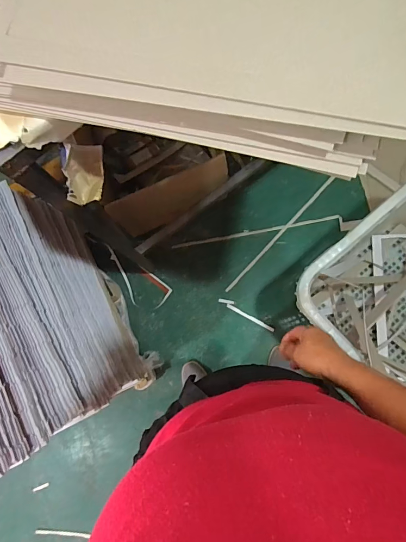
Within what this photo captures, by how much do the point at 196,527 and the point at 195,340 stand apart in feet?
3.649

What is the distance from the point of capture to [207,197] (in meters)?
1.171

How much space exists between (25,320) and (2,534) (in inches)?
46.02

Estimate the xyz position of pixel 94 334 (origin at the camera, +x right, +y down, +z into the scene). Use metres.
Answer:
(-0.327, 0.191, 1.013)

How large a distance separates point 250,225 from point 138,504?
4.007ft

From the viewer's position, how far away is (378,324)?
125.8 centimetres

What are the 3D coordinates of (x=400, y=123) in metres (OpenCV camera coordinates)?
(0.197, -0.147, 0.367)

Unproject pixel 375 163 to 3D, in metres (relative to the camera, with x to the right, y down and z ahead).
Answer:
(0.644, -0.401, 1.364)

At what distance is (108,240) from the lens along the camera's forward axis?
124.1 centimetres

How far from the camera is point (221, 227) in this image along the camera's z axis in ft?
4.478

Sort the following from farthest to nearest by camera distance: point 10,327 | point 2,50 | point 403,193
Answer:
1. point 403,193
2. point 10,327
3. point 2,50

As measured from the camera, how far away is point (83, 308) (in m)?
1.038

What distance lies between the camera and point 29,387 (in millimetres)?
598

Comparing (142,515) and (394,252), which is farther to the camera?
(394,252)

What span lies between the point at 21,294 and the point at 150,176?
0.762 m

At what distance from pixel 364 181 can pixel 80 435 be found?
4.824ft

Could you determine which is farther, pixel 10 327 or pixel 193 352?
pixel 193 352

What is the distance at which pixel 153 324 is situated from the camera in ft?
4.239

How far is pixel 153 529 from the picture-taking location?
204 millimetres

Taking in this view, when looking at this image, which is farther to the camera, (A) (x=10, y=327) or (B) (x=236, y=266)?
(B) (x=236, y=266)

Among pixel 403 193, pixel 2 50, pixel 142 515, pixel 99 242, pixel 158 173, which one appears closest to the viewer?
pixel 142 515

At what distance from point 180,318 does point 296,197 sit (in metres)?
0.635

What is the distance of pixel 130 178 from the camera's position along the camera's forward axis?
1328 millimetres
